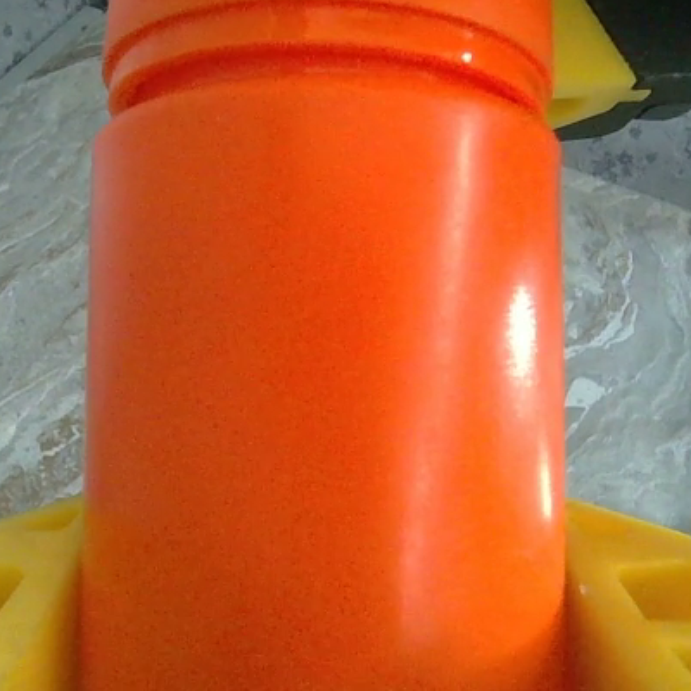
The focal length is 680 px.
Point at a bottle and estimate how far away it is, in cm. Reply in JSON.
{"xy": [320, 311], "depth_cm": 5.3}
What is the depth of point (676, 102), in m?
0.113
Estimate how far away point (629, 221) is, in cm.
57.1
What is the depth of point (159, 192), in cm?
5.7
